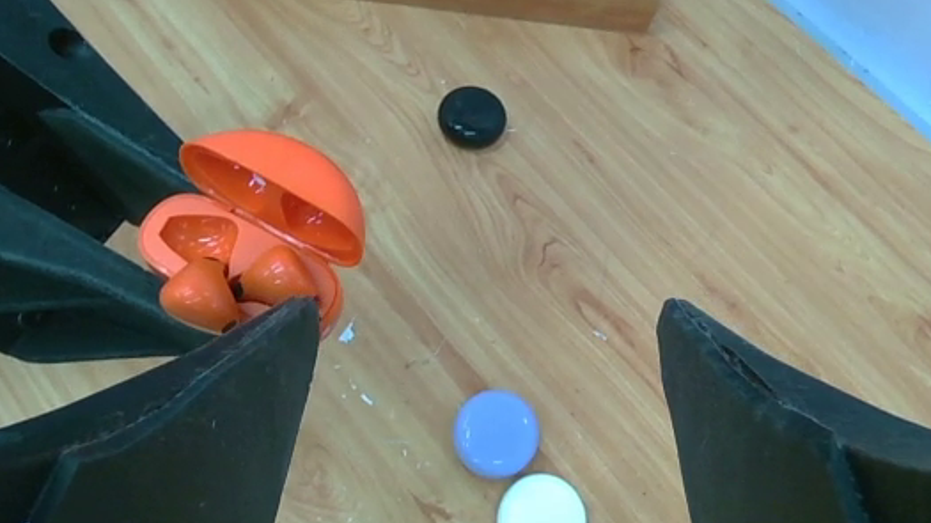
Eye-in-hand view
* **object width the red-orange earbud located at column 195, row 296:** 0.014 m
